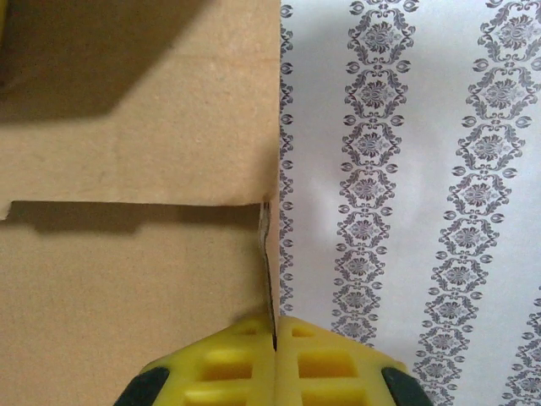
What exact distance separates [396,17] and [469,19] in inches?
2.86

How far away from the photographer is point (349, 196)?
44.4 centimetres

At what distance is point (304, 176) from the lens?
44.5 cm

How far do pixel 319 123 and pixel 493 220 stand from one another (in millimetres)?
252

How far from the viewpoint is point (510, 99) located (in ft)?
1.187

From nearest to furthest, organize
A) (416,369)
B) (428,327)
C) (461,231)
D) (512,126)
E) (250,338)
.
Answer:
(250,338), (512,126), (461,231), (428,327), (416,369)

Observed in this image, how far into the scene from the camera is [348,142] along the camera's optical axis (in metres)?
0.416

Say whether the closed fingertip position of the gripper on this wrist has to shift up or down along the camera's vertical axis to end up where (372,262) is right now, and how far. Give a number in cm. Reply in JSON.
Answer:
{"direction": "down", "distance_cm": 4.5}

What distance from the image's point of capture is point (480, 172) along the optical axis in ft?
1.309

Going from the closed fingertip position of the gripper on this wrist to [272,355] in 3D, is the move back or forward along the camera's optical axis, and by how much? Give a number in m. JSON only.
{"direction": "back", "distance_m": 0.025}

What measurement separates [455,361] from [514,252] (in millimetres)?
204

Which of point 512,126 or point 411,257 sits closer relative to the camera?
point 512,126

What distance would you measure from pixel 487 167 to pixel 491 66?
0.113 m

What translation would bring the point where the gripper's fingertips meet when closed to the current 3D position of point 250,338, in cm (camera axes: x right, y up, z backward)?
(-0.5, 0.5, 1.7)

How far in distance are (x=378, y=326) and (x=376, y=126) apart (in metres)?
0.311

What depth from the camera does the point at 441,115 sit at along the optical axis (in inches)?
15.04

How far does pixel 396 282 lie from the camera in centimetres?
48.1

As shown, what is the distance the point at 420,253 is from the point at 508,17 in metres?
0.286

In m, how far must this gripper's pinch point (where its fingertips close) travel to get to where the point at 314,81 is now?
0.356

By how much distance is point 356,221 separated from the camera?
0.456 meters

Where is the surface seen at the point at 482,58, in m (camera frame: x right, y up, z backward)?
(0.226, 0.158, -0.352)

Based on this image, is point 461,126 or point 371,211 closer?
point 461,126

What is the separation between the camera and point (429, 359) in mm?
523

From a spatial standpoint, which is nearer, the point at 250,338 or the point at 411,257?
the point at 250,338

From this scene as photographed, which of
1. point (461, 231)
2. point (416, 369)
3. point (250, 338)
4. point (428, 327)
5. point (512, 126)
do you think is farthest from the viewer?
point (416, 369)

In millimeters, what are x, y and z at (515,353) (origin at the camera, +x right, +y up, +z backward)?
(362, -217, -487)

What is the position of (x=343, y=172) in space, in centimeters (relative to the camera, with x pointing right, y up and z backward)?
(9.5, 4.5, -43.2)
